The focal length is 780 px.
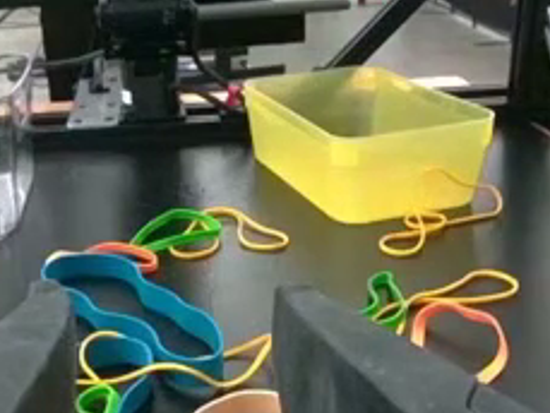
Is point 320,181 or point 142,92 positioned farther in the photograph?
point 142,92

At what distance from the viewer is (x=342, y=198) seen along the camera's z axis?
562 mm

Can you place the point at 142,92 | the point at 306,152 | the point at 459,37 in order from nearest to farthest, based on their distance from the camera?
the point at 306,152
the point at 142,92
the point at 459,37

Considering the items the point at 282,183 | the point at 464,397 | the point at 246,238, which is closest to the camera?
the point at 464,397

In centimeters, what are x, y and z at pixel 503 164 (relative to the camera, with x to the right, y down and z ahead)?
(17.9, -3.5, 68.2)

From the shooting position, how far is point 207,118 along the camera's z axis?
0.752 m

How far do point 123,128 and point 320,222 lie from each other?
247mm

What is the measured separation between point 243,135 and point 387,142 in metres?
0.230

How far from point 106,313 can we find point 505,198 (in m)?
0.328

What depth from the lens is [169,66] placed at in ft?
2.410

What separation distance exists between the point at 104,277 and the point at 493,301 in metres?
0.229

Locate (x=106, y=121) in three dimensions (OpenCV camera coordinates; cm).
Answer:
(-16.4, -8.3, 74.3)

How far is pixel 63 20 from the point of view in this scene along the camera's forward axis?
1076 millimetres

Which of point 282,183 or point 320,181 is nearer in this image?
point 320,181

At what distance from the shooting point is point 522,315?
46.4cm

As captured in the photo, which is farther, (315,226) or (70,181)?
(70,181)

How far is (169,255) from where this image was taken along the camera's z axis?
1.716 feet

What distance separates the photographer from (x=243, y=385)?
393 millimetres

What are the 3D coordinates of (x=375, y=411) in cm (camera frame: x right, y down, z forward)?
(0.9, 1.9, 7.8)

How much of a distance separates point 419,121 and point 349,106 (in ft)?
0.265

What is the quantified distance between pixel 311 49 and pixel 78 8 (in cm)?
34.7

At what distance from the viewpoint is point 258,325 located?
446 millimetres

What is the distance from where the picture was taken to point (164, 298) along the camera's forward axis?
441 millimetres
